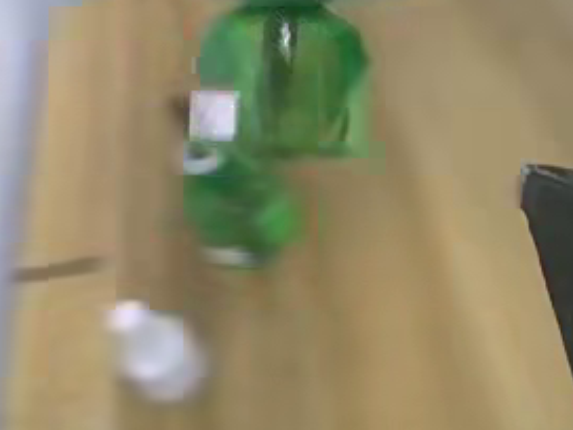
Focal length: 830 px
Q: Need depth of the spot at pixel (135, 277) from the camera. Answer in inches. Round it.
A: 14in.
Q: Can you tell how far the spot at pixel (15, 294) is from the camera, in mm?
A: 385mm.
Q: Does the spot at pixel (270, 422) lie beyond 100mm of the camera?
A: Yes.
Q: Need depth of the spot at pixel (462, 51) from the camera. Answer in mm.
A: 356mm.
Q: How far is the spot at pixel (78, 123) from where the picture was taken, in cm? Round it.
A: 45cm.
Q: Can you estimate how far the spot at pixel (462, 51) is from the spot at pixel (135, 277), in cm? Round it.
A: 17cm.
